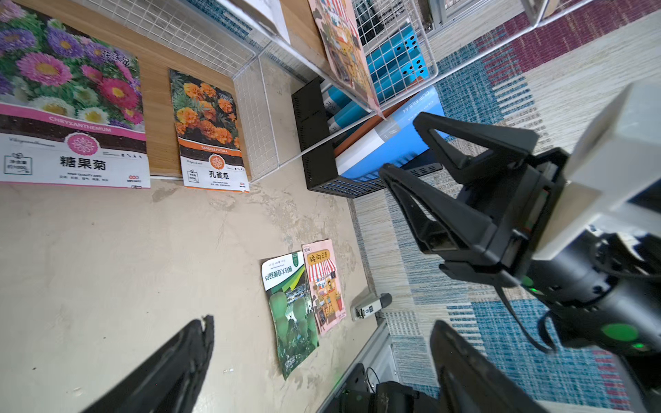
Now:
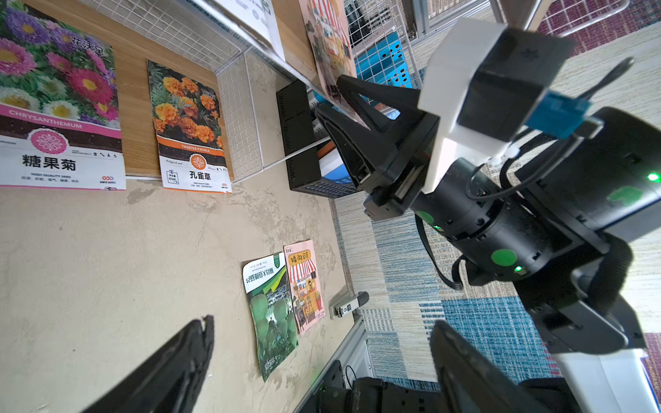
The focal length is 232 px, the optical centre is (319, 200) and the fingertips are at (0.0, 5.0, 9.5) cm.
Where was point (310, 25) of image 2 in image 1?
[318, 13]
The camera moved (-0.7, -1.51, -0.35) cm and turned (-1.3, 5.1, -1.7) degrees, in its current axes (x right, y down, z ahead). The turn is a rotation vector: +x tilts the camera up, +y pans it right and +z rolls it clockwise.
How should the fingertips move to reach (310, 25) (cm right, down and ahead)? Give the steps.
Same point in image 1: (318, 13)
Lens distortion: small
Corrected for the turn = (318, 13) rotated by (1.3, -5.1, 1.7) degrees = (303, 3)
Disparity in y = 3 − 25 = -22 px
Pixels from centre = 3 − 200 = -197 px
Depth = (focal length × move down − pixels from centre × move ahead) / disparity = (232 × (-1.51) − (-197) × (-0.35)) / (-22) = (-350.32 − 68.95) / (-22) = -419.27 / (-22) = 19.1 cm
Right of the camera ≈ -0.7 cm
Down from the camera ≈ -13.6 cm
Offset = (right, down, depth) − fingertips = (-0.7, -13.6, 19.1) − (0.0, 5.0, 9.5) = (-0.7, -18.6, 9.6) cm
Would the fingertips close on that exact spot? no
